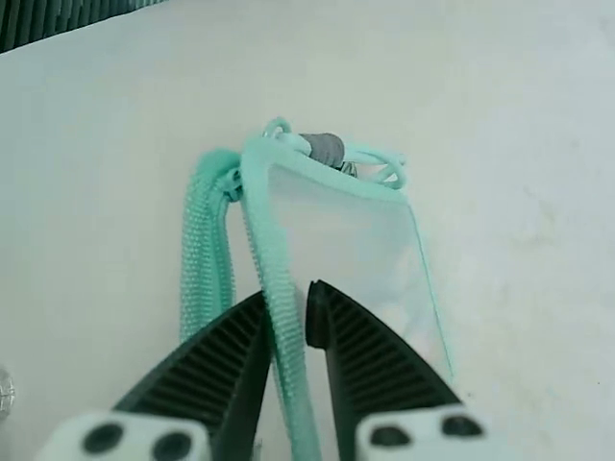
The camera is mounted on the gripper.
<question>depth of the point at (296, 315)
I need it in cm.</question>
<answer>13.4</answer>
<question>What is the depth value of the point at (376, 68) in cm?</question>
<answer>32.8</answer>
<question>How far is the point at (430, 63) located from the point at (376, 68) in cm?</question>
<answer>4.0</answer>
